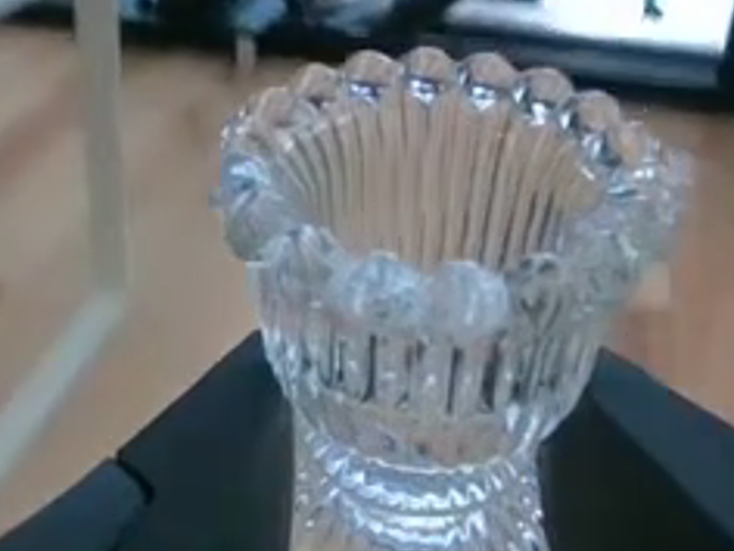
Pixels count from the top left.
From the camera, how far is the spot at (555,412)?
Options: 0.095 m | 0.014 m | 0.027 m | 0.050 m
0.095 m

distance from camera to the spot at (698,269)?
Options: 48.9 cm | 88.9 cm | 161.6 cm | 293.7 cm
48.9 cm

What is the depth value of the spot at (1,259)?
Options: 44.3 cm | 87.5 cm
44.3 cm

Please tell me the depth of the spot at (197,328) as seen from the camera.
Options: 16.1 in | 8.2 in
16.1 in

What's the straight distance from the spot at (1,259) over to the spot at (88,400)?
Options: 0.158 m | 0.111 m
0.111 m

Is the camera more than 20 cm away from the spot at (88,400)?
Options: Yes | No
Yes

